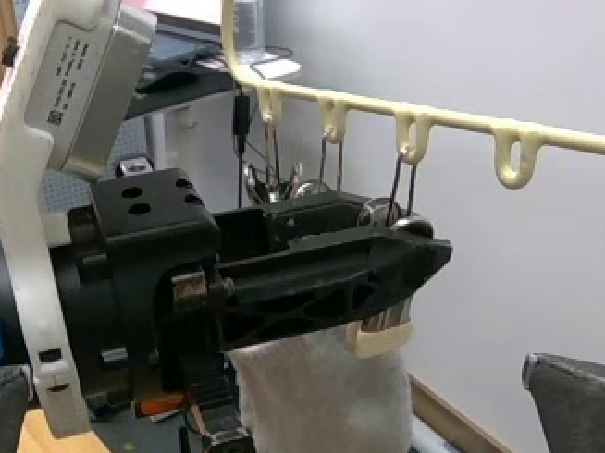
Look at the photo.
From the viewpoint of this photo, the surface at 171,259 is 17.1 centimetres away.
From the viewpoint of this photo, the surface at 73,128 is 15.6 centimetres away.
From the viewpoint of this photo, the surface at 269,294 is 18.3 centimetres away.
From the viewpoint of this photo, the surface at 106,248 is 16.6 centimetres away.
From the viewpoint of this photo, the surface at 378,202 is 22.2 centimetres away.
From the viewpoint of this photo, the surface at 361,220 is 21.8 centimetres away.
